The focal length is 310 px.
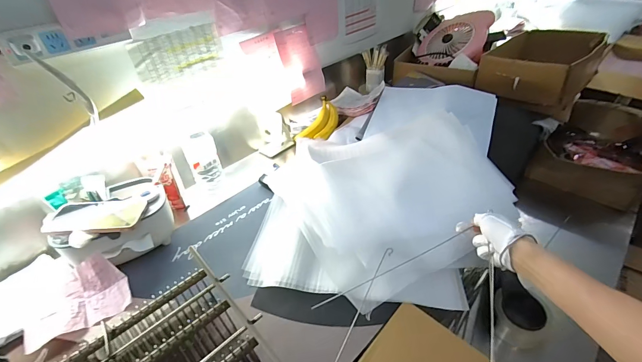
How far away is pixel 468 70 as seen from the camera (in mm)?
1043

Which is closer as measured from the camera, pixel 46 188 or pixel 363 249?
pixel 363 249

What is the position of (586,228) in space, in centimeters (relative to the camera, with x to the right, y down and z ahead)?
(80.5, 14.5, 95.3)

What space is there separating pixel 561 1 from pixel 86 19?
248.6 cm

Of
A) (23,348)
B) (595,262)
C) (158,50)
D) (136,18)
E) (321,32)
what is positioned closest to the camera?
(23,348)

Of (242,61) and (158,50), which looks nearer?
(158,50)

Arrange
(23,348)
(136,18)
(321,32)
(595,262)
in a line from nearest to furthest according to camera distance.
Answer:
(23,348) → (136,18) → (595,262) → (321,32)

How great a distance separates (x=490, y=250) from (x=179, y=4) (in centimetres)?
76.2

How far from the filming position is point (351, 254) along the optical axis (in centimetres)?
57.8

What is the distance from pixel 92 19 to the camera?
56.3 cm

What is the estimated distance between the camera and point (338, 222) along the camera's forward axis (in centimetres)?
59.7

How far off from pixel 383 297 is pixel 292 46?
72.0 cm

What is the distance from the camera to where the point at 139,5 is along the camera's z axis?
61.7 cm

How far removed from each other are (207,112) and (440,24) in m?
1.014

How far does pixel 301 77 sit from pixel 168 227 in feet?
1.830

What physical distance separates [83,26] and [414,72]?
0.924 m

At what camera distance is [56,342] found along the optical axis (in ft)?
1.678

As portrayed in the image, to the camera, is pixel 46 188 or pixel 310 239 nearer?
pixel 310 239

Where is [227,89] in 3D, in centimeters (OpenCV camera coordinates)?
(-24.8, -24.4, 82.7)

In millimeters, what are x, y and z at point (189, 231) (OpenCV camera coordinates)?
(-302, 114, 715)

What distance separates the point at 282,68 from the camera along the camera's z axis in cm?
89.4

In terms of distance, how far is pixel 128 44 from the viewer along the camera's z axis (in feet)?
2.080

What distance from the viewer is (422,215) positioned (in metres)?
0.623
